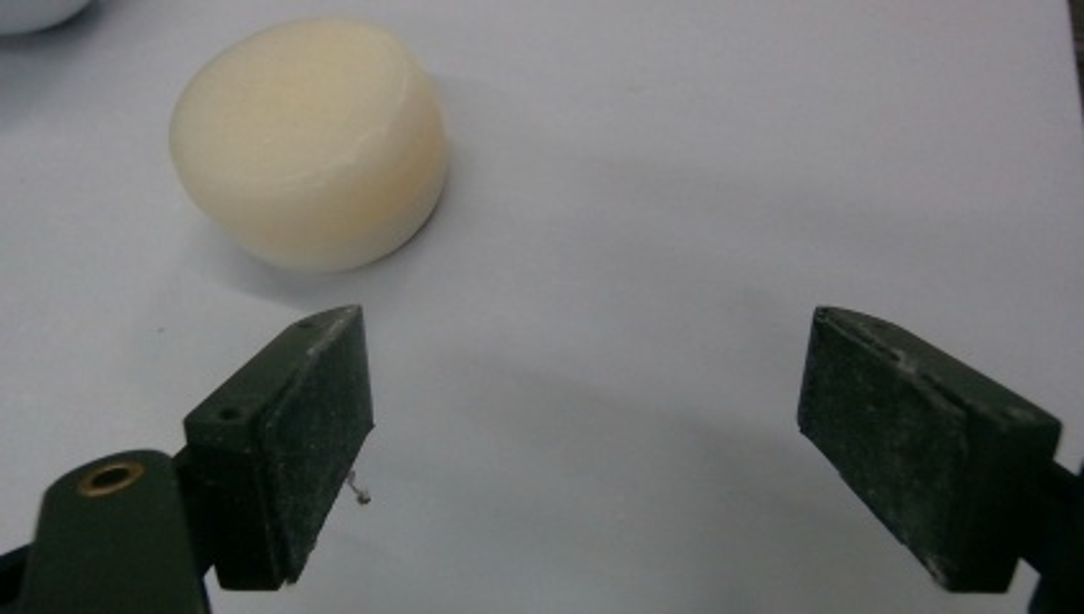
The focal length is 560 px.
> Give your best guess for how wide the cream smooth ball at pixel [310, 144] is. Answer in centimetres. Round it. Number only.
6
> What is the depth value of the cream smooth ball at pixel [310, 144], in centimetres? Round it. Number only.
13
